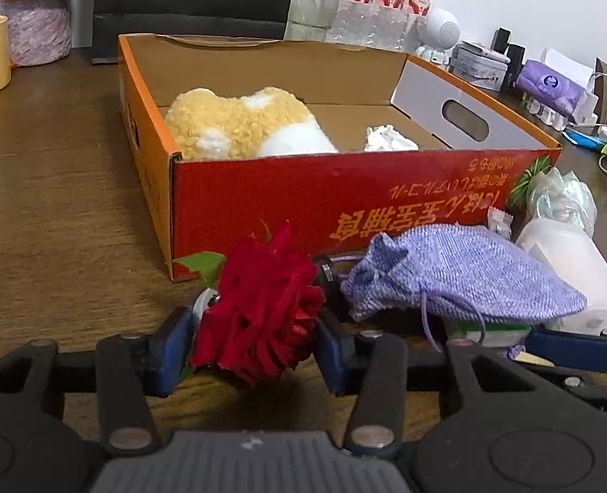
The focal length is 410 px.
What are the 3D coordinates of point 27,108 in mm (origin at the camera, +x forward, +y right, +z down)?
(314, -260, -129)

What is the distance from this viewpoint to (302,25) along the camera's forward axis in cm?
57.4

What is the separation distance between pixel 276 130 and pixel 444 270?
0.430 ft

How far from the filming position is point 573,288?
20.2 cm

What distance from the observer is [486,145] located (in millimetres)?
382

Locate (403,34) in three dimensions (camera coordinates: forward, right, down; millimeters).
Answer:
(670, 193, -379)

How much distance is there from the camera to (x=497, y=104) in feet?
1.197

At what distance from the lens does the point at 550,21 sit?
0.826 metres

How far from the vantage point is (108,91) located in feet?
1.215

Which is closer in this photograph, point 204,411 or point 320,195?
point 204,411

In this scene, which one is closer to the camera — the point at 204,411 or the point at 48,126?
the point at 204,411

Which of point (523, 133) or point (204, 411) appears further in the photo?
point (523, 133)

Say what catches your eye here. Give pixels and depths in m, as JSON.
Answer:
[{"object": "crumpled tissue", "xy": [388, 138], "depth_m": 0.315}, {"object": "red rose", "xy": [264, 316], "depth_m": 0.129}, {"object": "yellow plush toy", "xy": [244, 124], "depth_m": 0.245}, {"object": "orange cardboard box", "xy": [366, 199], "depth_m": 0.219}, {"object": "purple drawstring pouch", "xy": [460, 277], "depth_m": 0.184}]

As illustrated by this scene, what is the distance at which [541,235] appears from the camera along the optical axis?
9.65 inches

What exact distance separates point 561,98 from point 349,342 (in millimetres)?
777

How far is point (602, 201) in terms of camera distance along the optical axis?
45.0 centimetres

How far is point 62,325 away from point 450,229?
202mm

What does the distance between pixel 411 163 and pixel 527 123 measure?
0.211 meters
